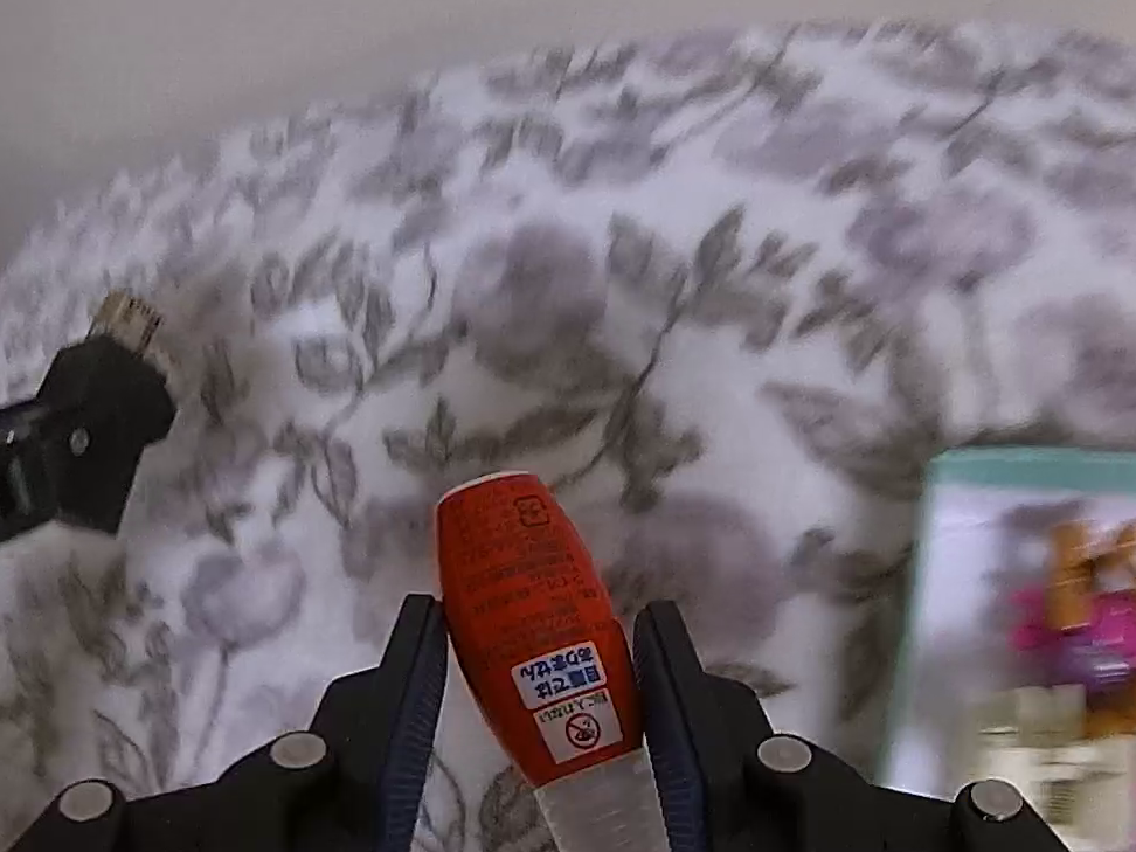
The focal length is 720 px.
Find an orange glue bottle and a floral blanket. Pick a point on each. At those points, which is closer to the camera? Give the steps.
Orange glue bottle: at (541, 646), depth ≈ 11.0 cm
Floral blanket: at (710, 283), depth ≈ 24.6 cm
Comparison: 11.0 < 24.6
Closer: orange glue bottle
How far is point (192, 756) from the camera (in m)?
0.226
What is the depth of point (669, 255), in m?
0.260
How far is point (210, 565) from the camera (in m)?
0.272
